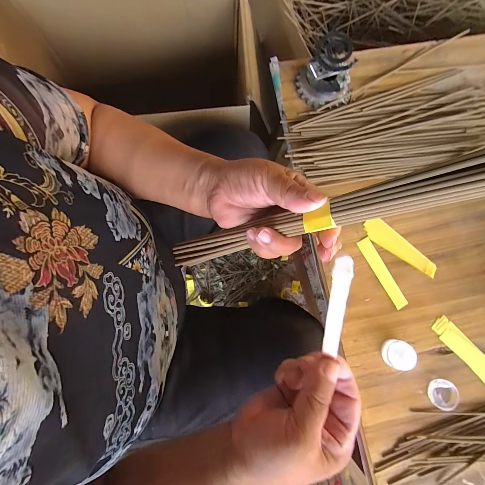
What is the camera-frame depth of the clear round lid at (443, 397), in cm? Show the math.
Edges: (443, 378), (443, 411)
True span across the view ≈ 4.5 cm
Span in pixels = 411 - 378 = 33 px
Focal length ≈ 250 px
Distance from the camera = focal length * true span / span in pixels = 250 * 4.5 / 33 = 34.1 cm
